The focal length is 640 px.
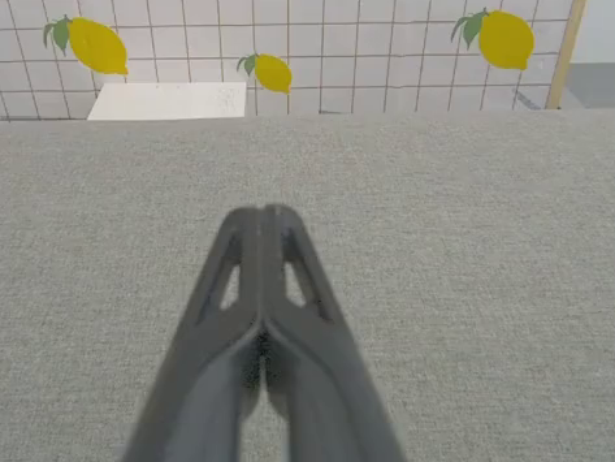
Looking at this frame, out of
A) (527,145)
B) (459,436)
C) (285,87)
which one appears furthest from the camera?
(285,87)

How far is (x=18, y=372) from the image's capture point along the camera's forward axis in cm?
26.1

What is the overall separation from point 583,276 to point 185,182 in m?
0.214

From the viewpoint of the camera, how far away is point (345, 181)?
37.3 cm

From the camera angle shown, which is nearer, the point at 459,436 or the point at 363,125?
the point at 459,436

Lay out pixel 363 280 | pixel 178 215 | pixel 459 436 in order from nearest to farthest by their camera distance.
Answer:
pixel 459 436 → pixel 363 280 → pixel 178 215

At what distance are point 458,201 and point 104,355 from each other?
0.203m

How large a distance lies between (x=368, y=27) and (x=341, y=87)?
10.0cm

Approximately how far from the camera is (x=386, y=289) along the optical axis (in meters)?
0.302

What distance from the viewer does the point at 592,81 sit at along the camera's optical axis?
3.864 feet

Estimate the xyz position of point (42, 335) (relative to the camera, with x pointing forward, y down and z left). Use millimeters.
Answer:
(277, 47, 119)

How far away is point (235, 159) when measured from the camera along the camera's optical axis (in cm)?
39.5

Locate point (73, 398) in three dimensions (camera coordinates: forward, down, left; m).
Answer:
(0.252, 0.068, 0.094)

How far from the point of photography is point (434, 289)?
30.3 cm

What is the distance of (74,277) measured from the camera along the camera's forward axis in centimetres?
30.7

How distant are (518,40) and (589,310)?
0.727 metres

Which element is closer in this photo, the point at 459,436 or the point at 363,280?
the point at 459,436

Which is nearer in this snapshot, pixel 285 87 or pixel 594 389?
pixel 594 389

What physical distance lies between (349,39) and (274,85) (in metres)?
0.129

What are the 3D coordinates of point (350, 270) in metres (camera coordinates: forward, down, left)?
(0.313, 0.018, -0.020)

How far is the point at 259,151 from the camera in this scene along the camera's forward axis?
401 mm

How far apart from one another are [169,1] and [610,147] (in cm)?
64.7

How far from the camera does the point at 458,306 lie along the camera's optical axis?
0.969 feet
